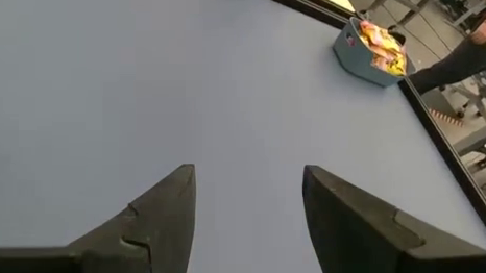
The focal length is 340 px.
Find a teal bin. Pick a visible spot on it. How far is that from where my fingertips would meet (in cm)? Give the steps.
Where the fingertips would meet: pixel (254, 176), depth ≈ 10.9 cm
Teal bin: pixel (355, 54), depth ≈ 60.0 cm
Ahead = object depth - fingertip depth = 60.0 - 10.9 = 49.1 cm
Right of the fingertips ≈ 22.7 cm
Down from the fingertips ≈ -13.3 cm
Straight-line distance = sqrt(ahead^2 + right^2 + down^2) = sqrt(49.1^2 + 22.7^2 + (-13.3)^2) = 55.7 cm
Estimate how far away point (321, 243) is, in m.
0.09
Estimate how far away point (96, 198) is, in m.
0.25
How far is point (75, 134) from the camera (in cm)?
27.4
